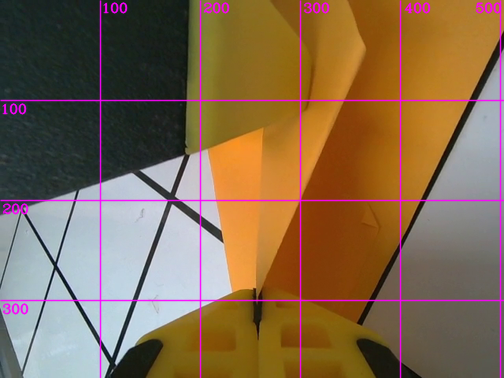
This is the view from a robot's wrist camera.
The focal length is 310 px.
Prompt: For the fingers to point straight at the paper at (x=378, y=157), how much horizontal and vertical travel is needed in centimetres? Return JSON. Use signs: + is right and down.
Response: {"right_cm": 3.6, "down_cm": -4.0}

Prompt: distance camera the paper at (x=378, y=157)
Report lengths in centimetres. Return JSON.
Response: {"result_cm": 9.3}

